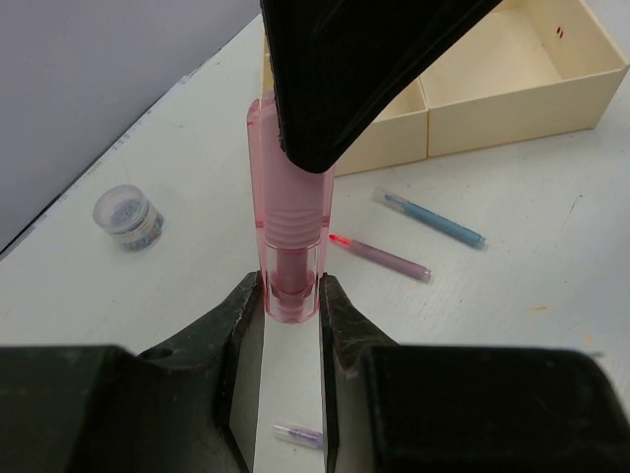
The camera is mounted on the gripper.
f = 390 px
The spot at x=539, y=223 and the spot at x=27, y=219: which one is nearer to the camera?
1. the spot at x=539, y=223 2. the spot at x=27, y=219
1

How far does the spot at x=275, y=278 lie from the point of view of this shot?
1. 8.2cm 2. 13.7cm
2

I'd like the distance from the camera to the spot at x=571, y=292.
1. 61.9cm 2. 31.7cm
2

